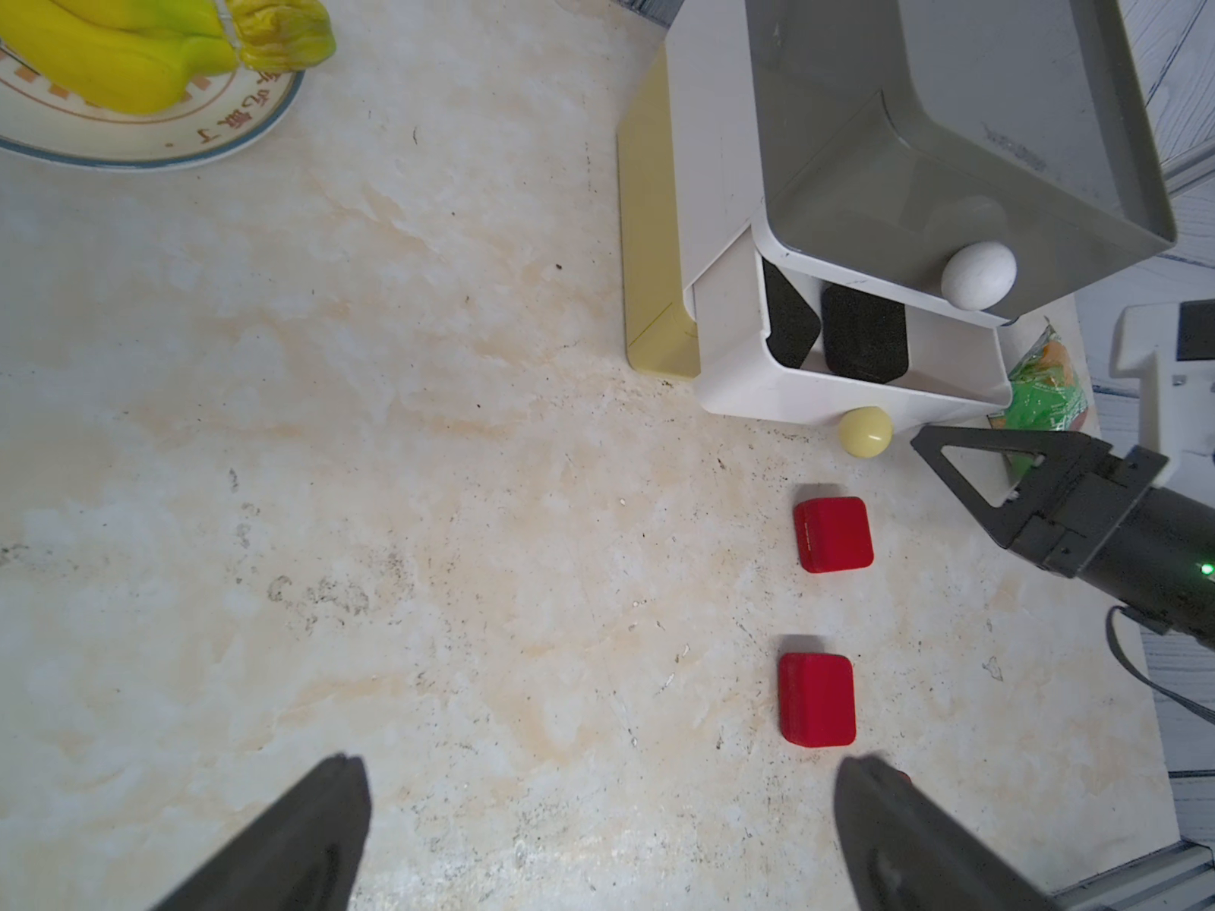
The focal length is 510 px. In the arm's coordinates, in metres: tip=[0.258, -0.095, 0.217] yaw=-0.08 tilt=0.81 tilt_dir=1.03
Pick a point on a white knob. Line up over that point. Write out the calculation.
White knob: pixel (981, 270)
Spot straight below the gripper: (428, 670)
Error right in the picture ~ 0.201 m
Error up in the picture ~ 0.166 m
Picture right, in the arm's axes = (cos(yaw), sin(yaw)) = (cos(-0.08), sin(-0.08)) = (0.997, -0.080)
Picture up, in the arm's axes = (-sin(yaw), cos(yaw)) = (0.080, 0.997)
Move = error right * picture right + error up * picture up = 0.201 * (0.997, -0.080) + 0.166 * (0.080, 0.997) = (0.214, 0.149) m
Goal = tip + move = (0.258, -0.095) + (0.214, 0.149) = (0.472, 0.054) m
Distance to move = sqrt(0.214**2 + 0.149**2) = 0.261 m
Lined up before moving (within 0.02 m)? 0.261 >= 0.02, so no
